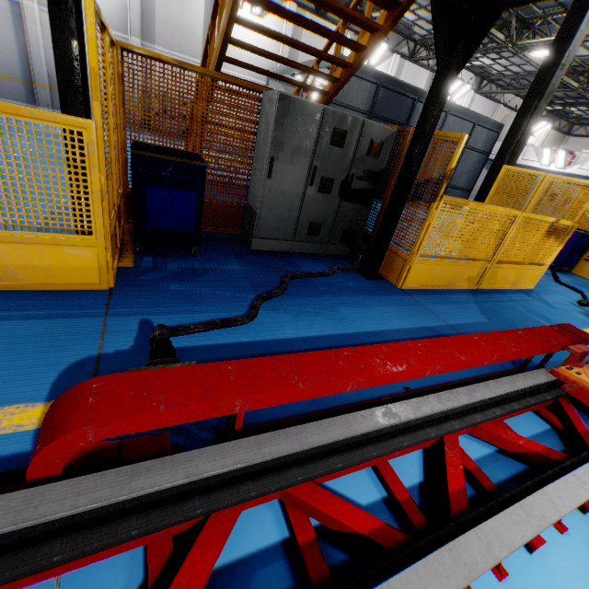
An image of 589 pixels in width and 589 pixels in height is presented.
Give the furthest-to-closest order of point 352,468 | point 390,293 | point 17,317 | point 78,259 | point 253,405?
point 390,293
point 78,259
point 17,317
point 352,468
point 253,405

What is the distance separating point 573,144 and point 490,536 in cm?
4375

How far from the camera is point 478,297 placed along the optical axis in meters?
5.23

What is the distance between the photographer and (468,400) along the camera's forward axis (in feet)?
7.00

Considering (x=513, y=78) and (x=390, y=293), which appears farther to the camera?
(x=513, y=78)

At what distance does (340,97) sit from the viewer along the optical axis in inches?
437

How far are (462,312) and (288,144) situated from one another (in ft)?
11.7

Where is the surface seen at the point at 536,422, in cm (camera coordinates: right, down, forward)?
(220, 117, 268)

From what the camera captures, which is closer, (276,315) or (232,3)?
(276,315)

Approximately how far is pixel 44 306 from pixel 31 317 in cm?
17

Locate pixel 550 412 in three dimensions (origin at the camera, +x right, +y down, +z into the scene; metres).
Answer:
(2.48, 1.15, 2.85)

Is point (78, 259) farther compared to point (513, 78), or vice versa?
point (513, 78)

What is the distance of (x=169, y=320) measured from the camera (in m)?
2.76

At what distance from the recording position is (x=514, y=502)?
5.43 feet

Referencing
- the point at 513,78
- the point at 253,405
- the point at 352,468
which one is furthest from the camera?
the point at 513,78

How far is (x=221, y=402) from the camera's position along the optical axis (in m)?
1.39

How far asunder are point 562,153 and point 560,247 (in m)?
22.1

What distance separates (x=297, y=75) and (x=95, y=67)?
1461cm

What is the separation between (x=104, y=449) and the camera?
5.04ft

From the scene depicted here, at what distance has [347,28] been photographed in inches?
720

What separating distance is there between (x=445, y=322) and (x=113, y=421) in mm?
4026

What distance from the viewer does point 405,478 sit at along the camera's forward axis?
1919 millimetres

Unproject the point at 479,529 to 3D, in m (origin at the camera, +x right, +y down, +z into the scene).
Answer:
(0.86, 1.08, 1.36)
